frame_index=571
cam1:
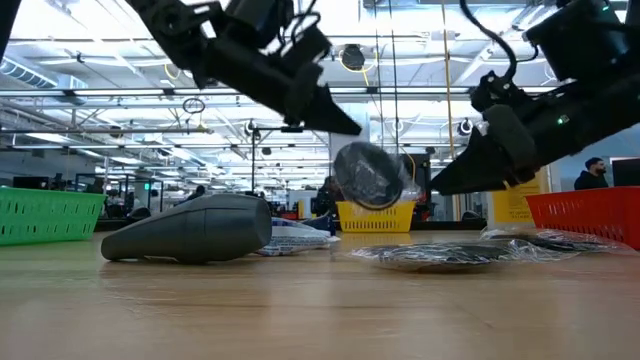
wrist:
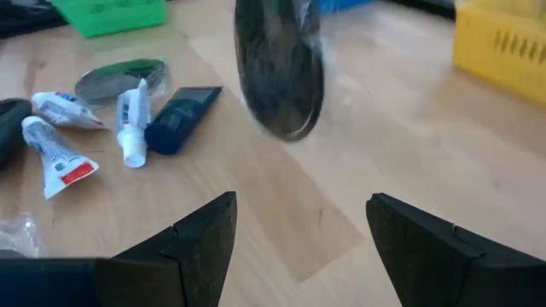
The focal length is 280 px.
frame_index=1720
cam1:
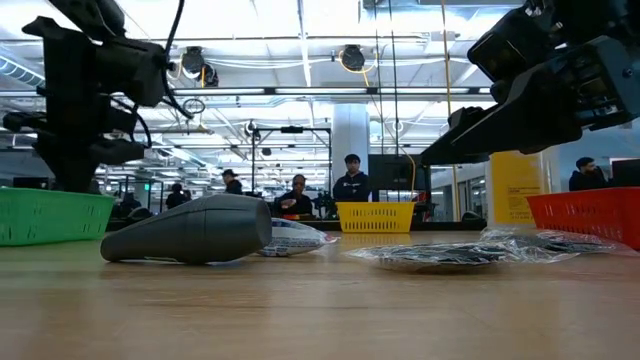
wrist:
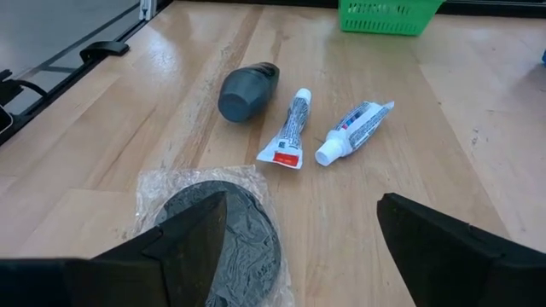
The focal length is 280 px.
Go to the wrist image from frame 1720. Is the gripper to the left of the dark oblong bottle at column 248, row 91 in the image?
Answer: no
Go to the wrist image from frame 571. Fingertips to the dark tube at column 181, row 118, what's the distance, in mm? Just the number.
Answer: 147
